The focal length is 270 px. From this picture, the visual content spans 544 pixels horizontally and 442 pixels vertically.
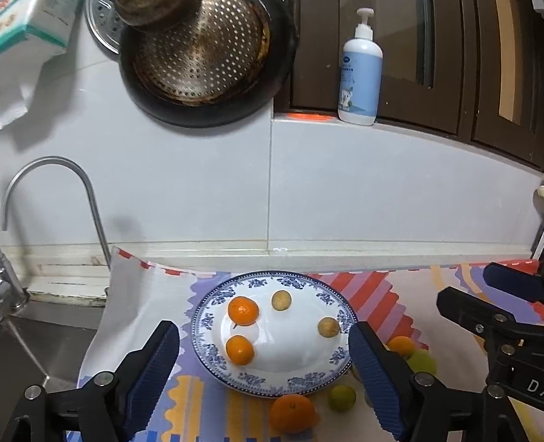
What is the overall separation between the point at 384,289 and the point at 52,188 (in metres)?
0.589

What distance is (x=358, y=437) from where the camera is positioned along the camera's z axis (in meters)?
0.194

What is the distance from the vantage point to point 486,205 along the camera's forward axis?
1.381 ft

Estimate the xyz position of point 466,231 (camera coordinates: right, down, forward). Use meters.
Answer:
(0.392, 0.008, 0.445)

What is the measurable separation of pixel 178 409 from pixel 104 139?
368 mm

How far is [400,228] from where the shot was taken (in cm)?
43.2

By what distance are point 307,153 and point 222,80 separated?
0.154m

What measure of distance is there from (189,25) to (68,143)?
0.255 meters

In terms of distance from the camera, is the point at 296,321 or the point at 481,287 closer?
the point at 296,321

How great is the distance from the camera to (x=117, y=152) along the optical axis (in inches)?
13.46

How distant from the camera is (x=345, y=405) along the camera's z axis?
21.7cm

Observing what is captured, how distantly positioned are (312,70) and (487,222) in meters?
0.453

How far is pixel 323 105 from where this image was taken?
40.3 centimetres

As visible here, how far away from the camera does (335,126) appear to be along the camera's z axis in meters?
0.354

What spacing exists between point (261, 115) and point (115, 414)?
0.350 m

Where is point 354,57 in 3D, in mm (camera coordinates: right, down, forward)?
(115, -232, 319)

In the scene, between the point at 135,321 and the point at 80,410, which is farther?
the point at 135,321

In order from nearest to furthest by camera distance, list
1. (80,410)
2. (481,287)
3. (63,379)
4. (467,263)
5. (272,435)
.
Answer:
(80,410), (272,435), (63,379), (481,287), (467,263)

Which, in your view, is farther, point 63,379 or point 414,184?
point 414,184

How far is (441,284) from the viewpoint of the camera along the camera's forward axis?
1.388ft

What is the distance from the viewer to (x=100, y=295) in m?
0.374

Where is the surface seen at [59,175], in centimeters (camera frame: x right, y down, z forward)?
(-34.4, -8.7, 34.2)

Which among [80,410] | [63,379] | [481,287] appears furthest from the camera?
[481,287]
